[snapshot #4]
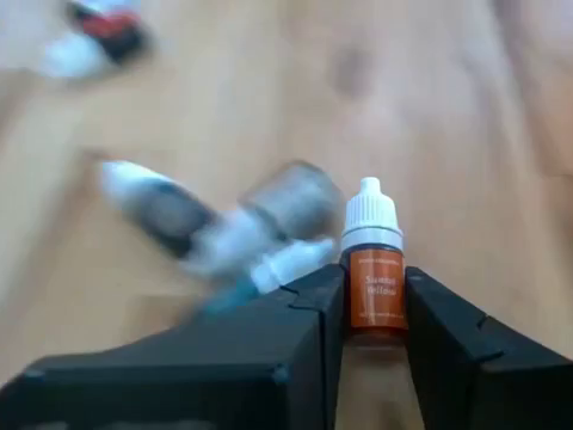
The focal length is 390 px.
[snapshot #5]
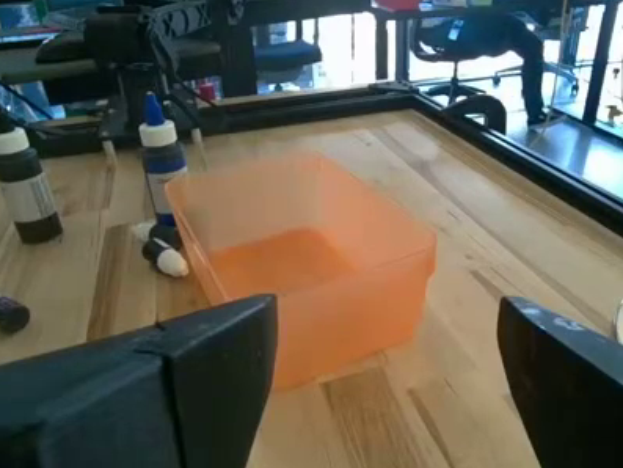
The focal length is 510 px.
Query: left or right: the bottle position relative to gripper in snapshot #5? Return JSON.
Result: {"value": "left"}
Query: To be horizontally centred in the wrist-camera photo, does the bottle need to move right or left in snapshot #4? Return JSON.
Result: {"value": "left"}
